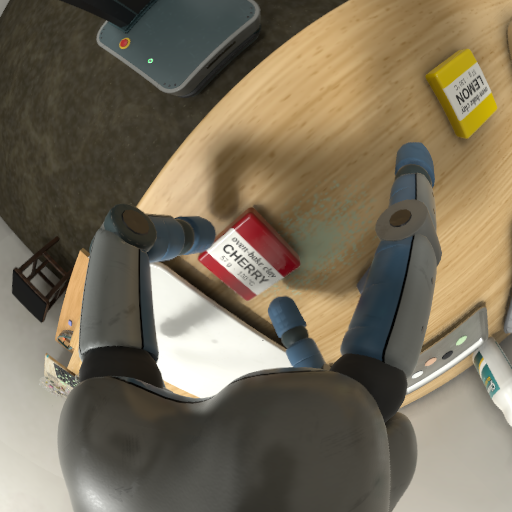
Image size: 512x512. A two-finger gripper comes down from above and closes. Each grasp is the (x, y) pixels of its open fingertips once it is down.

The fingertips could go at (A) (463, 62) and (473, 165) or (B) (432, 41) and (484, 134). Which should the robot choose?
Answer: B

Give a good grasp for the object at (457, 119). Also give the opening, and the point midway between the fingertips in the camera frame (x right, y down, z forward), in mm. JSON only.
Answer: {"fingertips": [[435, 47], [479, 133]], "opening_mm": 77, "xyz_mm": [153, -123, 94]}

